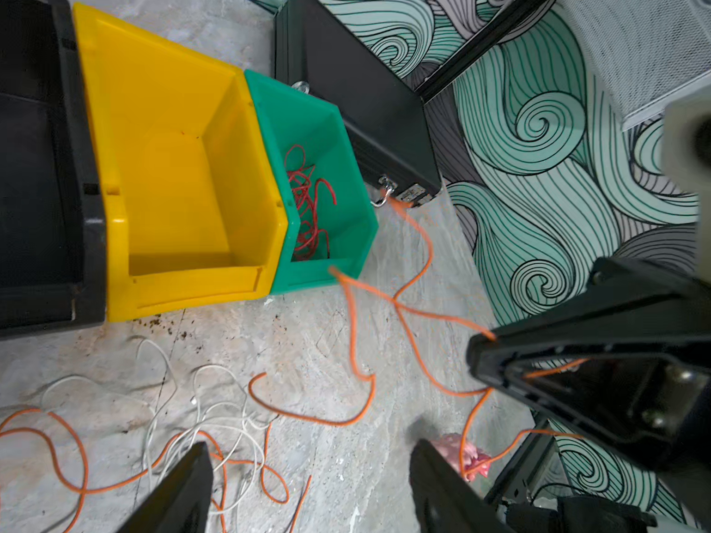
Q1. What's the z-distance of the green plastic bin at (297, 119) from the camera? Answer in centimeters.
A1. Around 33.4cm

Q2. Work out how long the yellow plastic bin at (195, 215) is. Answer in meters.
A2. Around 0.181m

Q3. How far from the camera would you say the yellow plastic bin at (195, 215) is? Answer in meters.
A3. Around 0.280m

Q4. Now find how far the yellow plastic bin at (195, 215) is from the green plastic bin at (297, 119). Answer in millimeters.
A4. Around 148mm

